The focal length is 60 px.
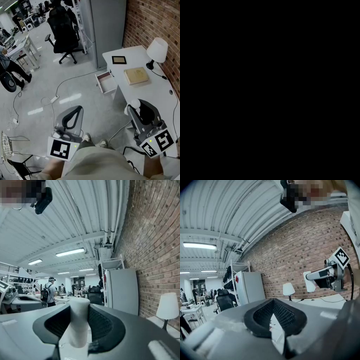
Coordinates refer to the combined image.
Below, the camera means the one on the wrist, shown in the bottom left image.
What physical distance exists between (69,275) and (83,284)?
113.1cm

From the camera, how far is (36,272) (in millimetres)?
3733

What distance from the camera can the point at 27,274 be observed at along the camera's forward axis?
3.23m

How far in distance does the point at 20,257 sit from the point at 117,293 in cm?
475.1

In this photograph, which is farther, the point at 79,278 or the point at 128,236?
the point at 79,278

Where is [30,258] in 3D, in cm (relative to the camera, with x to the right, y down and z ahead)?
(-302.4, -67.1, 239.9)

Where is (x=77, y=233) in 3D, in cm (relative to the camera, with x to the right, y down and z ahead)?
(-39.6, -123.8, 193.5)

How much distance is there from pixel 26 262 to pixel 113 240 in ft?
14.94

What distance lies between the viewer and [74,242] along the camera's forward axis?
6.759 feet

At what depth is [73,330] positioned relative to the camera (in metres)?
0.08

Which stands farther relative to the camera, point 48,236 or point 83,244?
point 83,244

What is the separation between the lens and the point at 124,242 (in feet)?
4.92

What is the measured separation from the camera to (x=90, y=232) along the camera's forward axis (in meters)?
1.96

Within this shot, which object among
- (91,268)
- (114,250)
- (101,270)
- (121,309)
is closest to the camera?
(121,309)

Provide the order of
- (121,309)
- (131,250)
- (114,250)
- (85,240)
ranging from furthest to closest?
(114,250) > (85,240) > (131,250) > (121,309)

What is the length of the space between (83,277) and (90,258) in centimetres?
136.5

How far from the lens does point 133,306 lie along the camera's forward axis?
931 mm

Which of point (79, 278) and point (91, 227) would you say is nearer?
point (91, 227)

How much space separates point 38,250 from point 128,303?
3.61 meters

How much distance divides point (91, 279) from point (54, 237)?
3174mm

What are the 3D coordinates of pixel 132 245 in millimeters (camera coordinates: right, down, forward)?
(855, -491, 1150)

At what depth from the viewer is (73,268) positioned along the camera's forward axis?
4104 millimetres

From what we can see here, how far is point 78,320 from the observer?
0.278 ft
